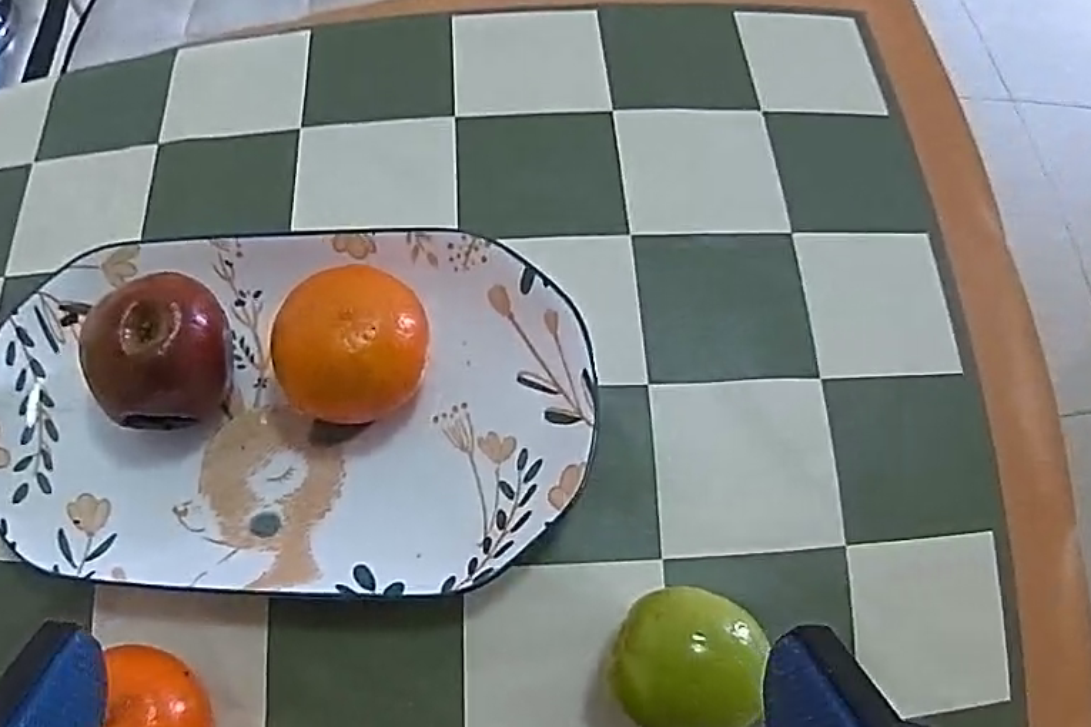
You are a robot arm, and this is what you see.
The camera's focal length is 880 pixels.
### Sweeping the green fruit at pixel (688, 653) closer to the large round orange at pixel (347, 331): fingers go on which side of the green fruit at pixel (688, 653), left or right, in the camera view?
right

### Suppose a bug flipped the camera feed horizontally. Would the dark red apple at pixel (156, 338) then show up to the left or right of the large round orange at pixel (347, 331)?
right

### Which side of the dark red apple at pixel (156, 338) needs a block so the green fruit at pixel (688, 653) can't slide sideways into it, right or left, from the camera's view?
right

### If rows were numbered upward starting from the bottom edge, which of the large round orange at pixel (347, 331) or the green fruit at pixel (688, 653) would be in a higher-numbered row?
the large round orange

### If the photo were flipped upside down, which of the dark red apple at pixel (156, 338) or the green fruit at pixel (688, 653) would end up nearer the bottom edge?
the dark red apple

